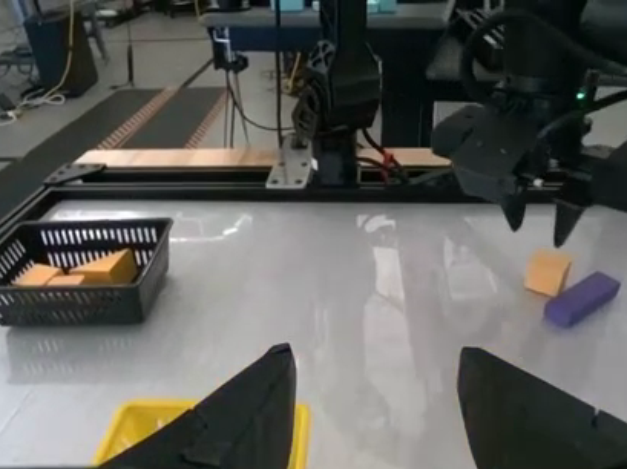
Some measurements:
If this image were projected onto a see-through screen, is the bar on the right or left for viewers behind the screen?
Left.
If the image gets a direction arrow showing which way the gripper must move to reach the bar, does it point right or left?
Right.
